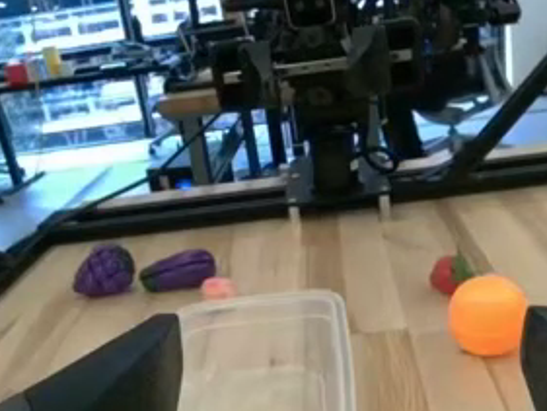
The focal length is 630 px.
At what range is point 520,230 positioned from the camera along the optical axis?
619mm

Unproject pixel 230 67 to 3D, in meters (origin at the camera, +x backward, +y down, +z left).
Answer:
(-0.583, -0.126, 0.039)

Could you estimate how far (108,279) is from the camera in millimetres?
608

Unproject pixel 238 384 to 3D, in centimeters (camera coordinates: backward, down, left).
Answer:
(-43.6, 12.5, 2.4)

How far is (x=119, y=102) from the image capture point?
4.125 metres

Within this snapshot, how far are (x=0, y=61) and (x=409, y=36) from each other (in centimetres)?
417.2

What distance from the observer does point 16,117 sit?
413.5 cm

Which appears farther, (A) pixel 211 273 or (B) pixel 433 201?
(B) pixel 433 201

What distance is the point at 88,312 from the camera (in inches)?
23.27

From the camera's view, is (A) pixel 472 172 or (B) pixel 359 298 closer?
(B) pixel 359 298

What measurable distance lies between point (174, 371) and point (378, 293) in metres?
0.452

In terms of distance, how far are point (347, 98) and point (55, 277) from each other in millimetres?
371

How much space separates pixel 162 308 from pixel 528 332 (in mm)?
495

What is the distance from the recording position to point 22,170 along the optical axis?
4.316 meters

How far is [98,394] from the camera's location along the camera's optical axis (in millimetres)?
73

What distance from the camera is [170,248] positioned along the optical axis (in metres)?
0.726

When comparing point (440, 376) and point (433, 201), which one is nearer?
point (440, 376)

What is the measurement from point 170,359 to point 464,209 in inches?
25.36

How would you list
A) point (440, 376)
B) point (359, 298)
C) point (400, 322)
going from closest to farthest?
1. point (440, 376)
2. point (400, 322)
3. point (359, 298)

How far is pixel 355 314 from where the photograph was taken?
1.667 feet

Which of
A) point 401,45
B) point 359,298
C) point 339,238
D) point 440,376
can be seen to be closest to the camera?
point 440,376

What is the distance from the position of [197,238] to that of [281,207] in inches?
4.24

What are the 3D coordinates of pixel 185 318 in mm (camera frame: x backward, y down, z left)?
(-440, 79, 61)
